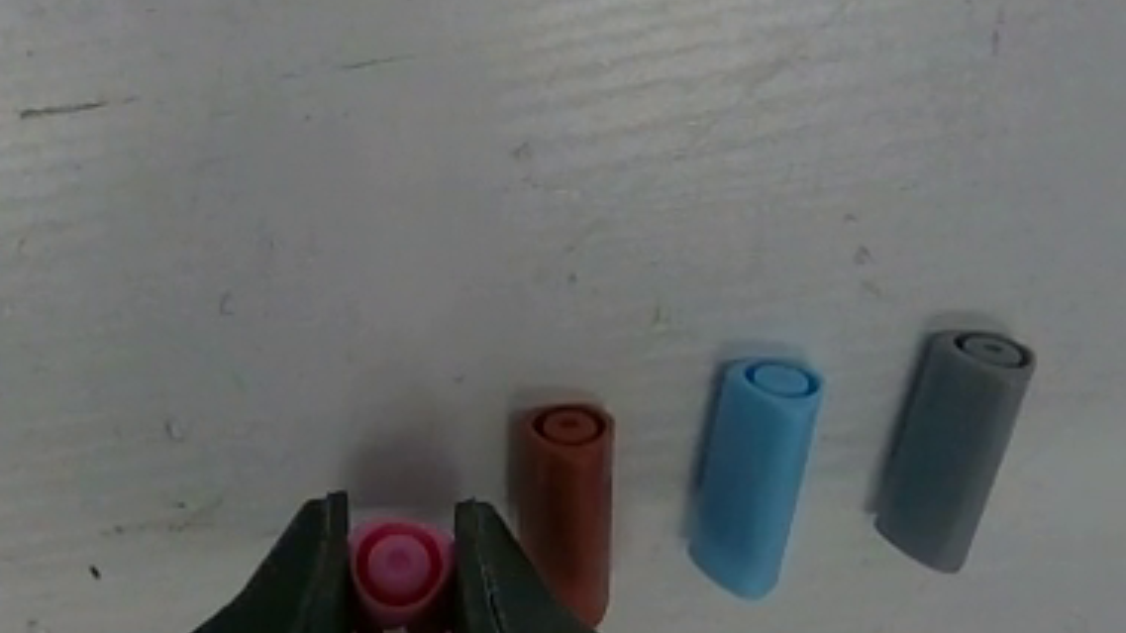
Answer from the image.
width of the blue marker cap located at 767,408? 1.2 cm
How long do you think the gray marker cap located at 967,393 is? 3.1 cm
